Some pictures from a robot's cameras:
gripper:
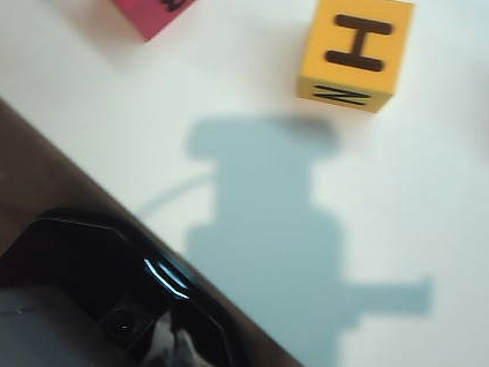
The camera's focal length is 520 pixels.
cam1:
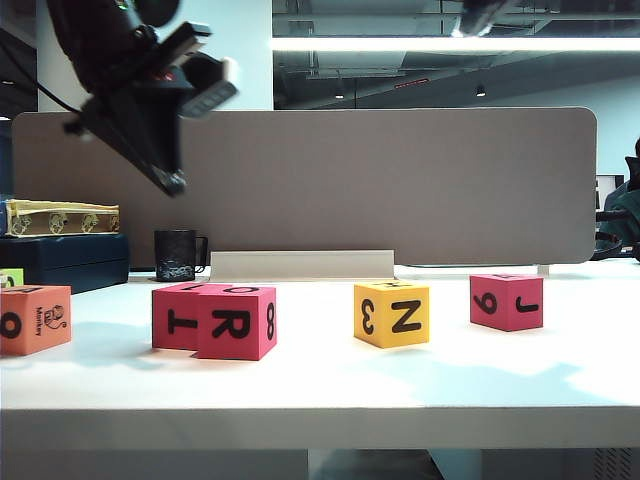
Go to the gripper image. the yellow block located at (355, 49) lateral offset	Right: 7.3 cm.
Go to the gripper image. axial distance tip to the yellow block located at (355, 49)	19.7 cm.
